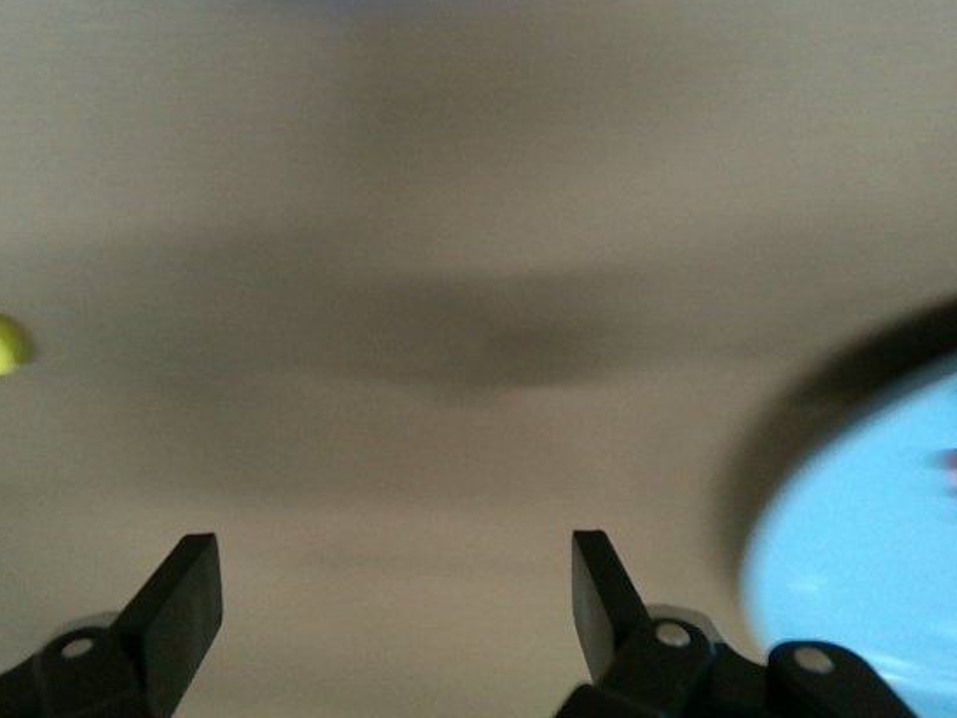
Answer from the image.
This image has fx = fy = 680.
Question: To center the blue plate @ [881, 551] on the gripper's axis, what sideways and vertical motion is required?
1: 0.160 metres to the left, 0.032 metres down
2: 0.160 metres to the left, 0.032 metres up
3: 0.160 metres to the right, 0.032 metres down
4: 0.160 metres to the right, 0.032 metres up
Answer: 3

